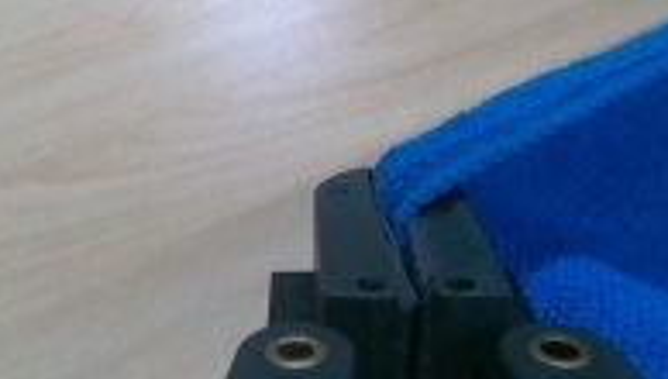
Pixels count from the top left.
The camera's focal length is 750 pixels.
So how far away from us is the point at (x=480, y=94) in this picture in centimeters? No need to be exact.

25 centimeters

Depth ordering question: the point at (x=5, y=29) in front of the point at (x=494, y=160) relative to the camera?

no

The point at (x=29, y=132) is how far from the camera in centimeters? No need to be exact.

22 centimeters

